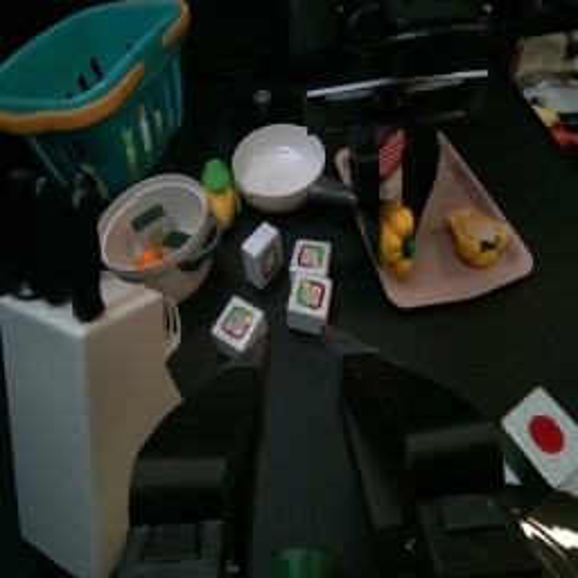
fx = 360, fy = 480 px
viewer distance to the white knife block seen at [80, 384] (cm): 21
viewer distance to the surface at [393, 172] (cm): 44
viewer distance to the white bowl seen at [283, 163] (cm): 50
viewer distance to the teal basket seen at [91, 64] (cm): 58
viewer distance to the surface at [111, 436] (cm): 23
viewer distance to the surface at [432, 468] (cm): 6
